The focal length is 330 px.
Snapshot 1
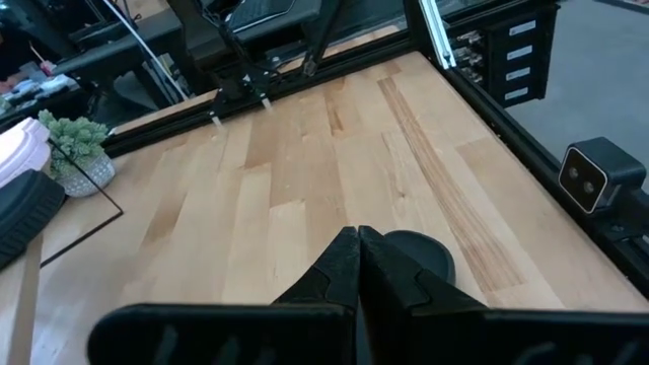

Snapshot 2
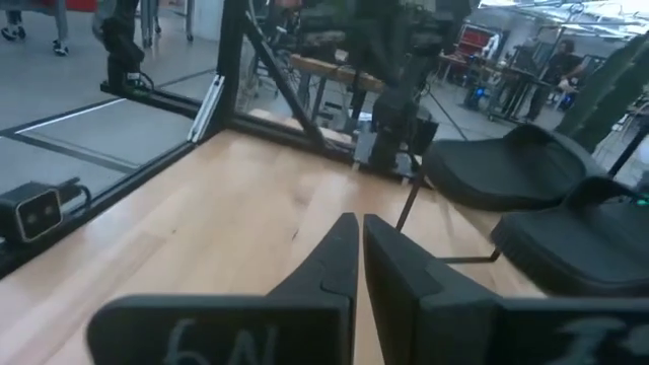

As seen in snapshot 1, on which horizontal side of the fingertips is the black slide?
Left
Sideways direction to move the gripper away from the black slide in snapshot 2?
Left
